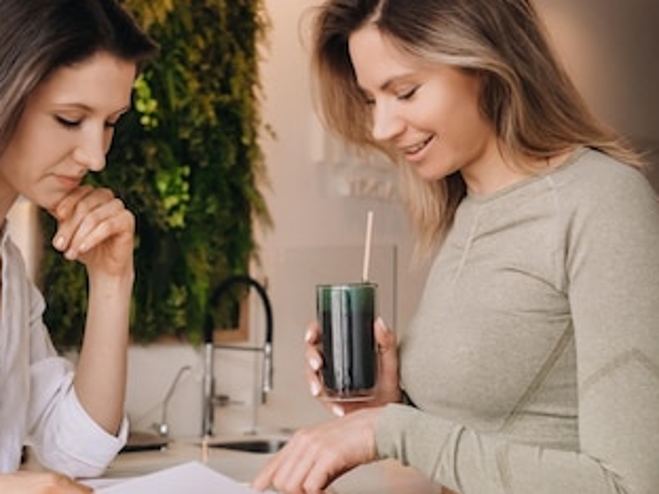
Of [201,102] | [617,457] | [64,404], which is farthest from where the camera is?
[201,102]

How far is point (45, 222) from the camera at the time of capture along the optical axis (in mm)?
3908

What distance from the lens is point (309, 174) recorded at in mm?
4951

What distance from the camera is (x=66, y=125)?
4.69 feet

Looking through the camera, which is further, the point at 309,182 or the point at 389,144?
the point at 309,182

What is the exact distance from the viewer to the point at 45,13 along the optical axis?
137 cm

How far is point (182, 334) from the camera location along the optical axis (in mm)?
4407

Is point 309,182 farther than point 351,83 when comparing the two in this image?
Yes

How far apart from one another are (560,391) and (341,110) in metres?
0.58

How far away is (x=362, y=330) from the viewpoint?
1615 millimetres

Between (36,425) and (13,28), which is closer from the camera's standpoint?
(13,28)

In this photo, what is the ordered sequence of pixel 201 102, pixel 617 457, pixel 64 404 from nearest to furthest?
1. pixel 617 457
2. pixel 64 404
3. pixel 201 102

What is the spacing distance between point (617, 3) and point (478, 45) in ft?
17.8

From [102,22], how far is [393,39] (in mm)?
364

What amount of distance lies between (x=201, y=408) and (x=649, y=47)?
3600 mm

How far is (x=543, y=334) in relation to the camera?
1462 millimetres

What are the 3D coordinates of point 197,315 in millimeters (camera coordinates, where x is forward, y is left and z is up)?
(4395, 454, -236)

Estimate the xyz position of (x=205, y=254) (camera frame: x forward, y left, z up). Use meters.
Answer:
(4.40, 0.43, -0.03)

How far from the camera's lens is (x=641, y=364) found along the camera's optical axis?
1.36m

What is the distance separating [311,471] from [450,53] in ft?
1.68

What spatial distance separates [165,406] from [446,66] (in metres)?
2.99

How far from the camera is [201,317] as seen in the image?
441 cm

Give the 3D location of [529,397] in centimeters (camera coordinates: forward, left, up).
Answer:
(148, -23, -17)
